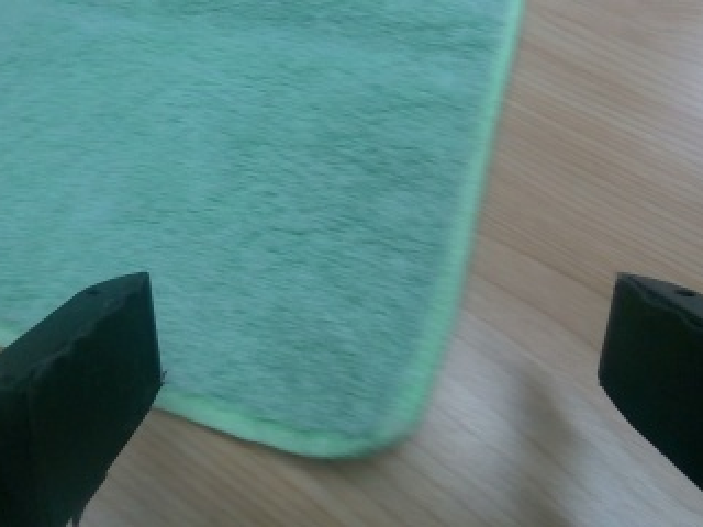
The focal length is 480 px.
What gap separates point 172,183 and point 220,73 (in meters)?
0.05

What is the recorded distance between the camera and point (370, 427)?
0.381ft

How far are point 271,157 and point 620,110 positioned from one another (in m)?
0.12

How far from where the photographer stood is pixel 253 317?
130mm

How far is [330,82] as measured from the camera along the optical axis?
0.559 feet

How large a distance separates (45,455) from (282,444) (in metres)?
0.06

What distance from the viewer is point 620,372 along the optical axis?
86 millimetres

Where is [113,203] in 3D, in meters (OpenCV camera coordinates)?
(-0.077, -0.019, 0.150)

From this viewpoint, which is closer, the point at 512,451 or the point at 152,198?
the point at 512,451

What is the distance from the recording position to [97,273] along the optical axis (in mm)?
139

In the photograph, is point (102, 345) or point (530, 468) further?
point (530, 468)

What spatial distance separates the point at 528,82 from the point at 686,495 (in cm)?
12.9

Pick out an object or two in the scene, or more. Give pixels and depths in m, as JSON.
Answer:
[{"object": "towel", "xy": [201, 165], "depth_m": 0.155}]

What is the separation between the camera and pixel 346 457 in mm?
113

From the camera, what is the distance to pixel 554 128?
156 mm

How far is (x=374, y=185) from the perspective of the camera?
14.9cm

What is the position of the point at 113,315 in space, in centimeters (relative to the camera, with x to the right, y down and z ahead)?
(-3.7, 0.8, 7.1)
